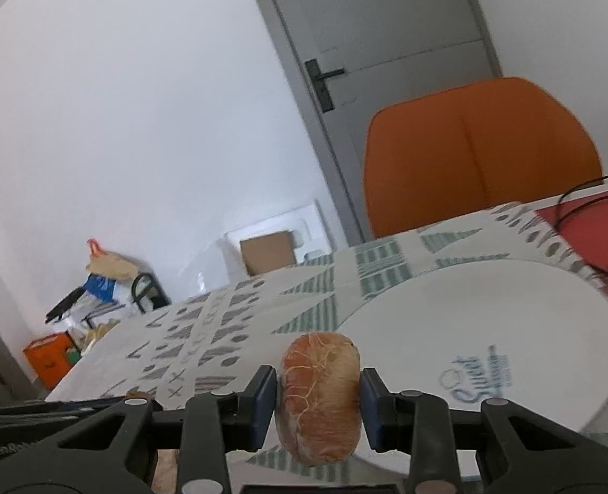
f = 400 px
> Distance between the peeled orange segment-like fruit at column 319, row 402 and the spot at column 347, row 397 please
0.01 metres
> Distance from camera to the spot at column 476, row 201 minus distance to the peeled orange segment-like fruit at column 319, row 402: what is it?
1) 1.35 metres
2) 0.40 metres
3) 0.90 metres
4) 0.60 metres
4
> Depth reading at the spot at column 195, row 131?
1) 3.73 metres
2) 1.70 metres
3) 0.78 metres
2
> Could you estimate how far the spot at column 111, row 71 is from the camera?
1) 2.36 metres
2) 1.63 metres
2
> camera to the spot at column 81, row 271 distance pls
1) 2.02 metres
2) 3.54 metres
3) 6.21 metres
1
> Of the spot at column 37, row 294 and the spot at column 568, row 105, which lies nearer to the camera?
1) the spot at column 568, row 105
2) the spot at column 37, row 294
1
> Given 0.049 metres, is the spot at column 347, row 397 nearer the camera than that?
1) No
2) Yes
1
